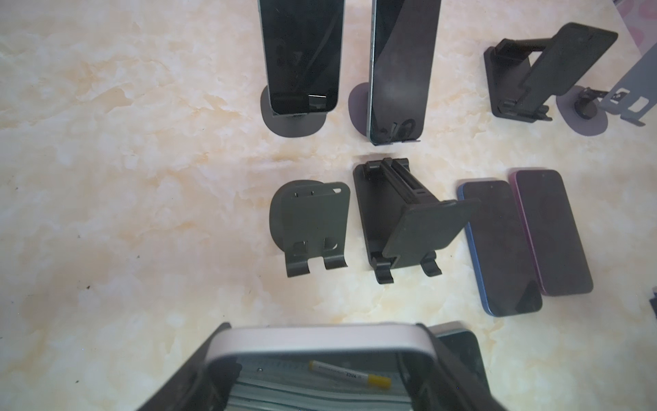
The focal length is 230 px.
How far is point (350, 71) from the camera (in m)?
0.32
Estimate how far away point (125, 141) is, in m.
0.26
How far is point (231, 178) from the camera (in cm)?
26.1
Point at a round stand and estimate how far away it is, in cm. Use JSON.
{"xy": [304, 124], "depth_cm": 28.9}
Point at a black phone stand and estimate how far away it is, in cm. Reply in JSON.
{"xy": [411, 224], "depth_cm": 18.1}
